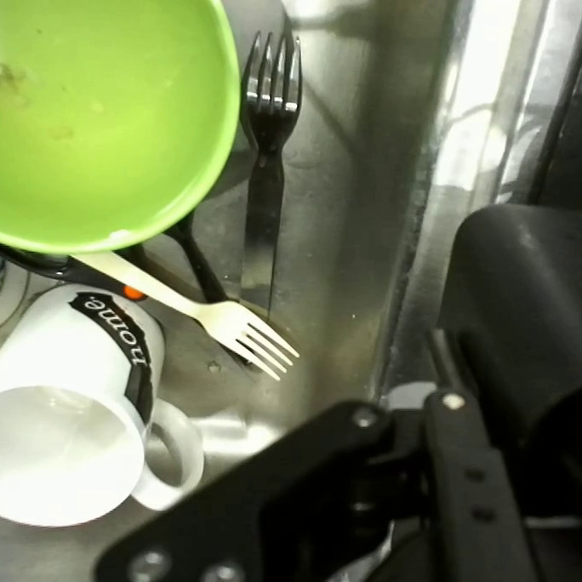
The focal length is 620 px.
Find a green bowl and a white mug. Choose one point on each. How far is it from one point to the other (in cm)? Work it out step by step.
Green bowl: at (43, 109), depth ~ 28.6 cm
White mug: at (62, 409), depth ~ 30.2 cm
Difference in the image plane ~ 14.0 cm
Depth difference = 30.2 - 28.6 = 1.6 cm
Straight-line distance = sqrt(difference in the image plane**2 + depth difference**2) = sqrt(14.0**2 + 1.6**2) = 14.1 cm
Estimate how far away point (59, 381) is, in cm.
27.9
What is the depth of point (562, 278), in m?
0.136
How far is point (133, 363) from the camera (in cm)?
32.4
